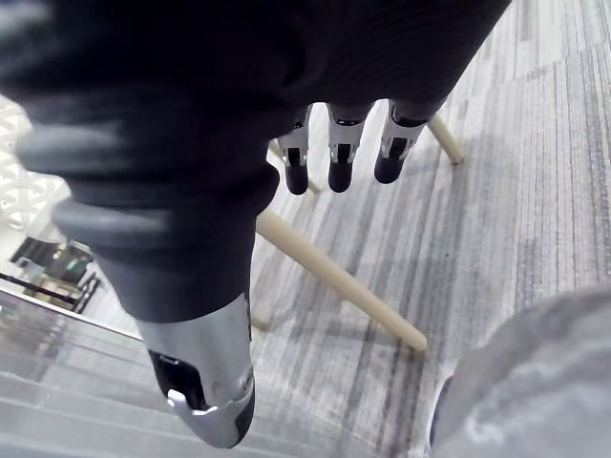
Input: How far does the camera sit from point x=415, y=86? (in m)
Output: 0.071 metres
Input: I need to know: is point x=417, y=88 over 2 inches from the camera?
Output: Yes
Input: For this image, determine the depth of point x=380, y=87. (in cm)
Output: 6.8 centimetres
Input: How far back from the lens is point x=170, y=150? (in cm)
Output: 4.4 centimetres
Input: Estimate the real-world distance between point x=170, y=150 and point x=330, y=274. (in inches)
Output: 12.1 inches
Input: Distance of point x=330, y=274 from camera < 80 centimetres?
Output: Yes
